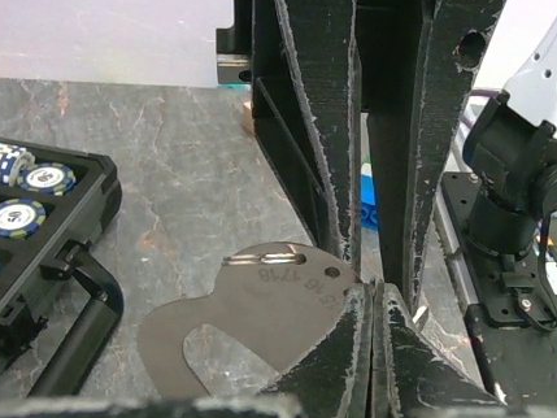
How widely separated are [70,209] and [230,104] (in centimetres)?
27.4

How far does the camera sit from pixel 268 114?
0.19m

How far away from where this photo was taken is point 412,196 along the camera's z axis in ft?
0.49

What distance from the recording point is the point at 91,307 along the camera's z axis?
431 mm

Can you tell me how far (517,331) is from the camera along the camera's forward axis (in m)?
0.45

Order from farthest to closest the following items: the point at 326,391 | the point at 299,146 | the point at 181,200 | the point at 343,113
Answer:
the point at 181,200 → the point at 299,146 → the point at 343,113 → the point at 326,391

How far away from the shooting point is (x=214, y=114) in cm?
66.2

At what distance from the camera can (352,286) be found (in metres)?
0.15

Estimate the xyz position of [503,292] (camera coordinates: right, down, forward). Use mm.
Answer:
(196, 73, 466)

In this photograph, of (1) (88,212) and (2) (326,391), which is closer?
(2) (326,391)

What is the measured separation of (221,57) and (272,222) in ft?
1.16

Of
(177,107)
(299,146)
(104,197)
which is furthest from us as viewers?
(177,107)

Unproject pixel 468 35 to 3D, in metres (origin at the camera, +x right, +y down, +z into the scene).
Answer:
(0.048, -0.044, 0.137)

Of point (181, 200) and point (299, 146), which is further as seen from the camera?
point (181, 200)

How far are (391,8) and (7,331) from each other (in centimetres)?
33.0

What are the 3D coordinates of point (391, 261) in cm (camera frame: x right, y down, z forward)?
(3.4, 1.6, 16.7)

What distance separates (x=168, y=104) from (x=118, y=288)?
28.6 centimetres

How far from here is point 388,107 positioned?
166 millimetres

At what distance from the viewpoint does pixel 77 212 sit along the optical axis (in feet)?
1.50

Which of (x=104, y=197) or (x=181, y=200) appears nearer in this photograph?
(x=104, y=197)

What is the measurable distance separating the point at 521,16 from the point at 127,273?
56.2 centimetres

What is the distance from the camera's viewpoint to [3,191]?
469 mm

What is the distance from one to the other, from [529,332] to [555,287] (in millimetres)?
65
